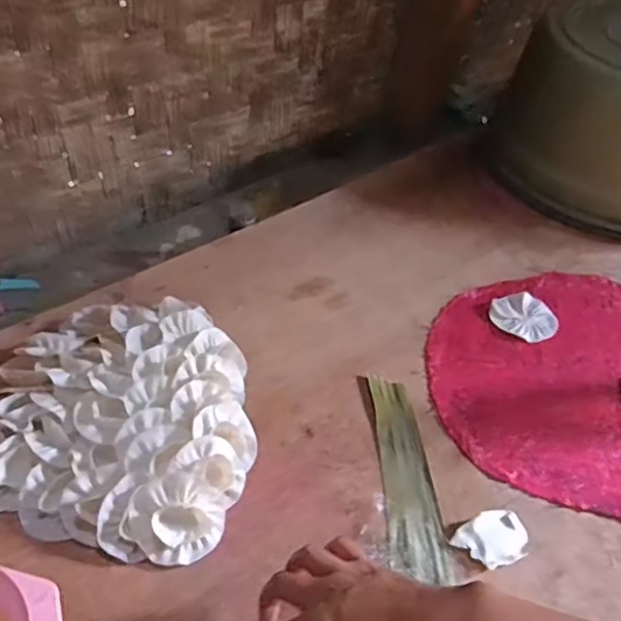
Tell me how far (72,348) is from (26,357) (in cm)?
4.5

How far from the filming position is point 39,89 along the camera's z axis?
2.582 feet

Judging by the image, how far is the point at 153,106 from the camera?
90.1cm

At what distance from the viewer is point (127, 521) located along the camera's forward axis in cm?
56.0

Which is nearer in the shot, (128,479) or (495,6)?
(128,479)

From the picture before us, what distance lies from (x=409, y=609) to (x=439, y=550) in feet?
0.585

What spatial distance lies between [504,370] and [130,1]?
1.965ft

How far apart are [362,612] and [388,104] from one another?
0.929m

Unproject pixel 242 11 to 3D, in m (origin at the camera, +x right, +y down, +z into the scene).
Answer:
(-0.090, -0.391, 0.897)

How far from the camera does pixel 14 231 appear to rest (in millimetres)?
871

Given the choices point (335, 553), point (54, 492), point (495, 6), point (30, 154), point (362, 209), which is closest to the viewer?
point (335, 553)

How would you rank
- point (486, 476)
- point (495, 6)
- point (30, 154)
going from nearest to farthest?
1. point (486, 476)
2. point (30, 154)
3. point (495, 6)

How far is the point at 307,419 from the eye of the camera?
0.676 metres

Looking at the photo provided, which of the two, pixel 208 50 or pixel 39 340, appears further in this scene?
pixel 208 50

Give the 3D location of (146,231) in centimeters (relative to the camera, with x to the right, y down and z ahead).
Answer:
(-24.3, -11.6, 100.2)

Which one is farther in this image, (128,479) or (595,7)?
(595,7)

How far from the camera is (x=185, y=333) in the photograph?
0.713 meters

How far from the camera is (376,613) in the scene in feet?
1.384

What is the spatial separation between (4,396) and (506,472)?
0.486 metres

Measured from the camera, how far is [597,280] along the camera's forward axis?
0.857 m

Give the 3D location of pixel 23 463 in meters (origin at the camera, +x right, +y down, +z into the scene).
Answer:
(-0.257, 0.138, 0.598)

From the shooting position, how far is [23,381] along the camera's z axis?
0.648 m

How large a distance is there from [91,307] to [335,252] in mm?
308
